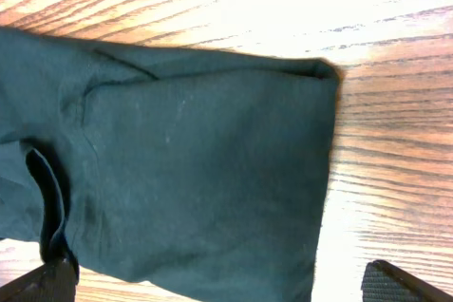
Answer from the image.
Q1. How far forward along the gripper's axis does the black cloth @ (138, 154) sit relative to the gripper's fingertips (millimeters)?
A1. About 131mm along the axis.

Q2. lateral offset of the black cloth @ (138, 154) from the gripper fingers (millimeters)?
A2. Should be 58mm to the left.

